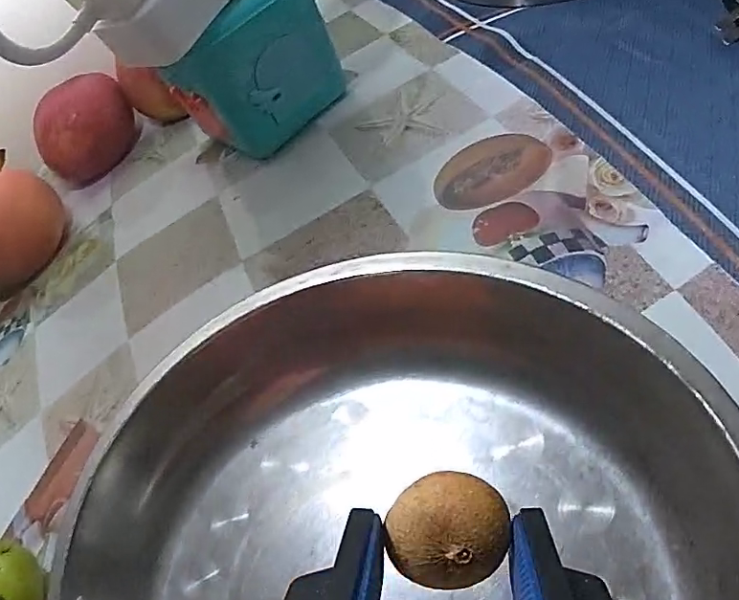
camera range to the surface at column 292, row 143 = 31.0 cm
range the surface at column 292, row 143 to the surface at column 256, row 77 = 4.6 cm
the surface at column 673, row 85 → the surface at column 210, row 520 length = 28.0 cm
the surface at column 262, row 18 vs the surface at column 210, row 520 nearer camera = the surface at column 210, row 520
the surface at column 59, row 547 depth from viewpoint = 18.0 cm
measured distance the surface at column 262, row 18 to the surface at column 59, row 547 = 24.1 cm
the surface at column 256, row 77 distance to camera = 27.4 cm
